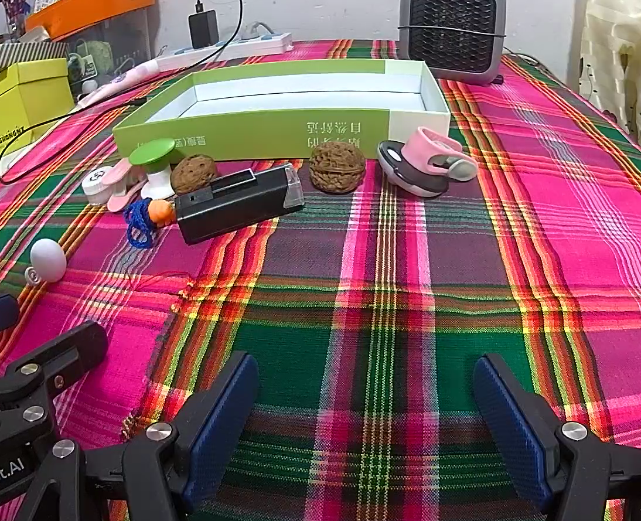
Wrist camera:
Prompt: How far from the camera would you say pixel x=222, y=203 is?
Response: 0.171 metres

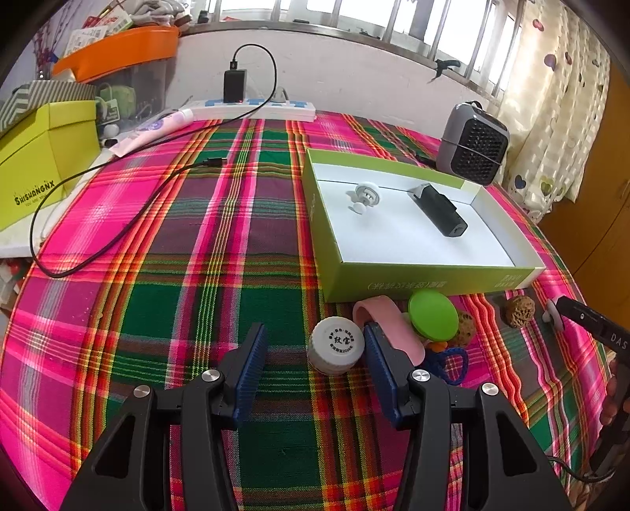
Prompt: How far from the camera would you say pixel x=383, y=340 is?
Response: 0.100 metres

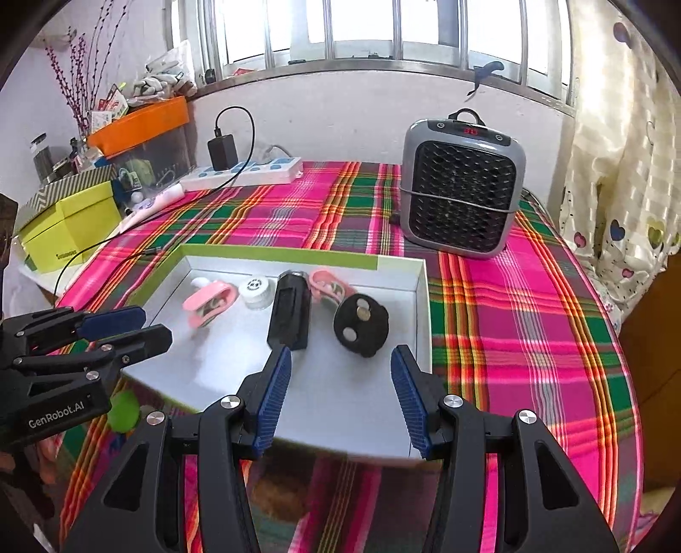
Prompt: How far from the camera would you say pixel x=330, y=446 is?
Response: 0.134 metres

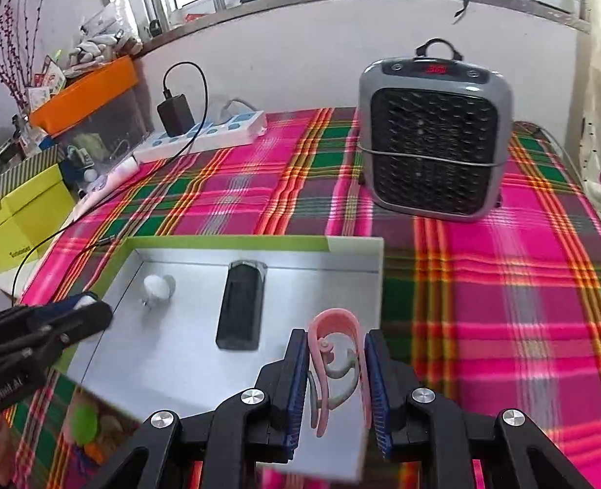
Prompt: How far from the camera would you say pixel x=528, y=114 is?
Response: 0.405 metres

